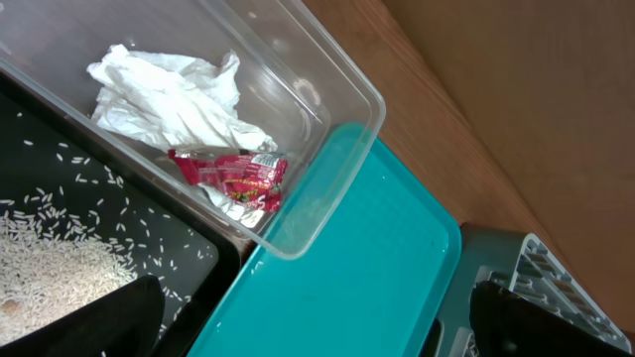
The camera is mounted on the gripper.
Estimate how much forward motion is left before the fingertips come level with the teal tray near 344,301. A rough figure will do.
23 centimeters.

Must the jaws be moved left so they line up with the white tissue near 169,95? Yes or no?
Yes.

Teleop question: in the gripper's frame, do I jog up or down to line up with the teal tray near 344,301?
Down.

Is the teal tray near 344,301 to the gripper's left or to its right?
Right.

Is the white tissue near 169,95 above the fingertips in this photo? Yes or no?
Yes.

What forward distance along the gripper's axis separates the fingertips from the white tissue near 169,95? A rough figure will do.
20 centimeters.

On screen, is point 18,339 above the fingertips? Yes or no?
No.

